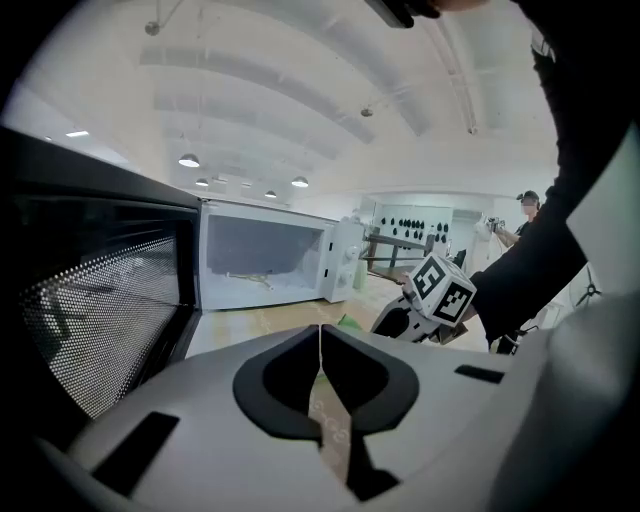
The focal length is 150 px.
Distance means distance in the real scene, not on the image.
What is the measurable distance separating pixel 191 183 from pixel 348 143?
548.1cm

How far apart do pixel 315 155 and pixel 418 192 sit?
3.04 m

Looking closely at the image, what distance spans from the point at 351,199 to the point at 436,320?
455.4cm

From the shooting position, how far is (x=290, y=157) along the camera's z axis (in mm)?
4204

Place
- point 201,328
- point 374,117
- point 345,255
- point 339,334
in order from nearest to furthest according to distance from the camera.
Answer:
point 339,334 < point 201,328 < point 345,255 < point 374,117

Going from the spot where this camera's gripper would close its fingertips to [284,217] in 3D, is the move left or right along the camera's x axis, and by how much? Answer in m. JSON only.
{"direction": "left", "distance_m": 0.088}

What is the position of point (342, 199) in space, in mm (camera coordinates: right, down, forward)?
(709, -1692, 4523)

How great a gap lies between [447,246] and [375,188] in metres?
2.68

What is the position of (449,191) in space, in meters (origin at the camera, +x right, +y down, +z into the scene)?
(2.492, -1.200, 2.264)

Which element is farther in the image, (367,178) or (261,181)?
(261,181)

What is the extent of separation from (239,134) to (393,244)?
4503mm

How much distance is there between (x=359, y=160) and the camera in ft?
11.98

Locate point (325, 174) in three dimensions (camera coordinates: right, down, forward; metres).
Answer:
(0.191, -2.583, 4.591)

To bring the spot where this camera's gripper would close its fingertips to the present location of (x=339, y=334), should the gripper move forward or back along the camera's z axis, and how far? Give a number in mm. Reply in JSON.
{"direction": "back", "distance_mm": 19}

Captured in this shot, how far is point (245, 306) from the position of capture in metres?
0.34

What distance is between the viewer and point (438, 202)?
3543 mm

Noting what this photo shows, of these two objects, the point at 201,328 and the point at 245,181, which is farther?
the point at 245,181

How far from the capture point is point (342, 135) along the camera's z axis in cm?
316.0

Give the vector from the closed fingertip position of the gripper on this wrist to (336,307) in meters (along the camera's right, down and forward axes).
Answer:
(0.043, 0.109, 0.332)

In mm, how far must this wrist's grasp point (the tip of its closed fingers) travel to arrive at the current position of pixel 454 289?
175

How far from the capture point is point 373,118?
8.047ft

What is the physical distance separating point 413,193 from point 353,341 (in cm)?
372.9

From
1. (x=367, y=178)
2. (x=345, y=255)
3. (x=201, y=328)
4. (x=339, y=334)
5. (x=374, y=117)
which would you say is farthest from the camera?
(x=367, y=178)

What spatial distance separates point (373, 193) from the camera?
3.56 meters

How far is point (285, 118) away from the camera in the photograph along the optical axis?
2.76 meters

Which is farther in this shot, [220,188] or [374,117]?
[220,188]

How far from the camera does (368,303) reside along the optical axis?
502 millimetres
